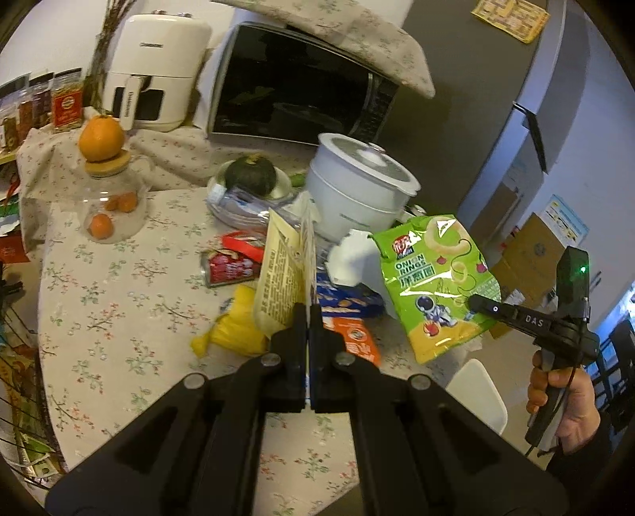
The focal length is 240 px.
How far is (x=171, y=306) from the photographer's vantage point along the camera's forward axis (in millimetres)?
282

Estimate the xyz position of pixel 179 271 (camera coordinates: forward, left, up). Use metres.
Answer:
(0.327, 0.189, -0.031)

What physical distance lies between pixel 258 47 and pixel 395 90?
383 mm

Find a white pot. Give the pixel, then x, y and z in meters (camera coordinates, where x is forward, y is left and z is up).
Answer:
[357,191], at (0.417, -0.089, 0.105)

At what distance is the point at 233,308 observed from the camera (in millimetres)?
282

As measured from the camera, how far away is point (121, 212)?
0.353 metres

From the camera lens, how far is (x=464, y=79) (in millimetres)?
483

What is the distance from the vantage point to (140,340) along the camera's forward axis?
0.753 ft

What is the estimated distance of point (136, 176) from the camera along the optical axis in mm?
329

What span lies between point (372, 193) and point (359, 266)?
0.134m

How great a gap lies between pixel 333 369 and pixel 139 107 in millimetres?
583

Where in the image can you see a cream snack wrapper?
(284, 274)

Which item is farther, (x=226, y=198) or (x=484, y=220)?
(x=484, y=220)

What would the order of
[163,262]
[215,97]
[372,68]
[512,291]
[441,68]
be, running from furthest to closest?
[512,291] > [441,68] > [372,68] > [215,97] > [163,262]

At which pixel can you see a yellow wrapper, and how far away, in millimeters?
(234,330), 272 millimeters

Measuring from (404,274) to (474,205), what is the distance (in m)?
0.468

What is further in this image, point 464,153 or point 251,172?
point 464,153

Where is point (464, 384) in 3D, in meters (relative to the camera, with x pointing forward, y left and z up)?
(0.468, -0.409, -0.347)

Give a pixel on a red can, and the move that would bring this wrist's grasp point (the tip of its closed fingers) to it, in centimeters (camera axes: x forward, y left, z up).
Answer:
[230, 268], offset (18.8, 10.3, 1.1)

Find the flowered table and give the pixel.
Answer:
[119,286]

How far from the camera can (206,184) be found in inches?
21.16

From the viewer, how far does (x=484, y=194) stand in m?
0.519
